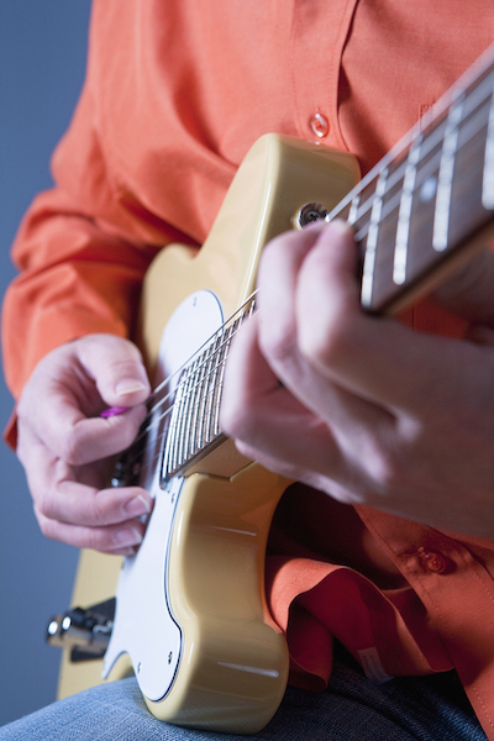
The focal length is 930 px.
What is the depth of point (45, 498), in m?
0.52
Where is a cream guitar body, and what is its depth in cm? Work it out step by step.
Location: (217, 490)
Edges: (178, 723), (262, 140)
Span in pixels = sqrt((262 - 178)^2 + (723 - 140)^2) = 589 px
True span: about 28.5 cm
Distance from the camera = focal length * true span / span in pixels = 930 * 28.5 / 589 = 45.0 cm
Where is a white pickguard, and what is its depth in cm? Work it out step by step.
Location: (151, 557)
Edges: (143, 690), (195, 294)
Span in pixels = sqrt((195 - 143)^2 + (690 - 294)^2) = 399 px
True span: about 20.4 cm
Distance from the camera = focal length * true span / span in pixels = 930 * 20.4 / 399 = 47.5 cm
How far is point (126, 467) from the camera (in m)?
0.54
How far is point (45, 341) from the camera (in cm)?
60.1
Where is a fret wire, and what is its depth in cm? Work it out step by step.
Location: (446, 178)
Edges: (437, 251), (460, 99)
Span in pixels = sqrt((460 - 437)^2 + (251 - 99)^2) = 154 px
True span: about 4.7 cm
Distance from the camera = focal length * true span / span in pixels = 930 * 4.7 / 154 = 28.4 cm
